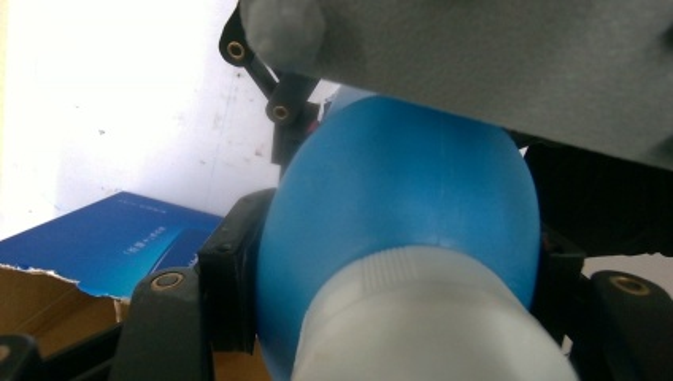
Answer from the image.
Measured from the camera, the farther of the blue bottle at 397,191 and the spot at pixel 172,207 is the spot at pixel 172,207.
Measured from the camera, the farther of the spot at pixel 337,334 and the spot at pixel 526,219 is the spot at pixel 526,219.
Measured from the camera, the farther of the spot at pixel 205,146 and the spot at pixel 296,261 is the spot at pixel 205,146.
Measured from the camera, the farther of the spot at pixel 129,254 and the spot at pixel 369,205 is the spot at pixel 129,254.
